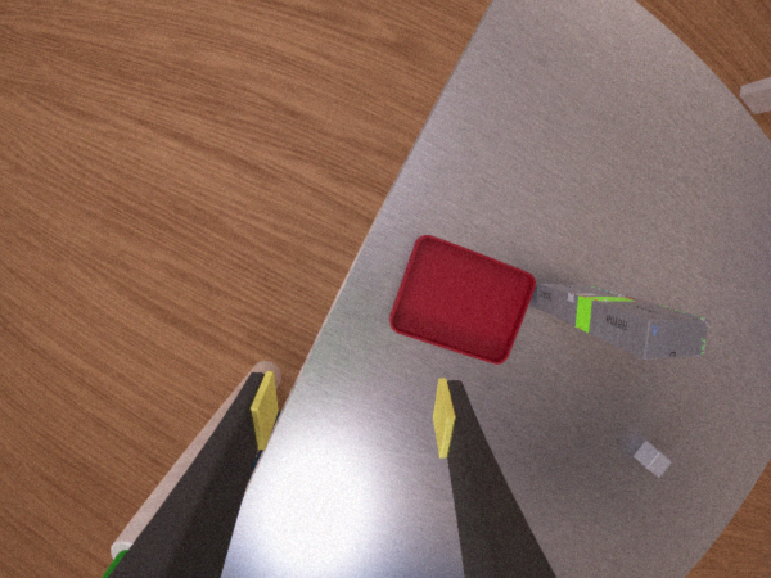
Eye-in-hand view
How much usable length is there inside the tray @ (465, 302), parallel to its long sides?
0.104 meters.
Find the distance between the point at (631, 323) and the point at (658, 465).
0.279 meters.
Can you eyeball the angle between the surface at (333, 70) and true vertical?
90°.
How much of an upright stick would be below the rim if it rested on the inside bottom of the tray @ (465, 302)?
0.010 meters.
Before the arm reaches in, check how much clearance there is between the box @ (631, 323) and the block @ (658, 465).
0.192 meters.
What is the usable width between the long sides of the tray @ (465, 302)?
0.079 meters.
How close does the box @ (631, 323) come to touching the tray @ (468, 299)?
0.007 meters.
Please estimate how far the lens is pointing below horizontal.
82°.
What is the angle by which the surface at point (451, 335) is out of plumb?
90°.
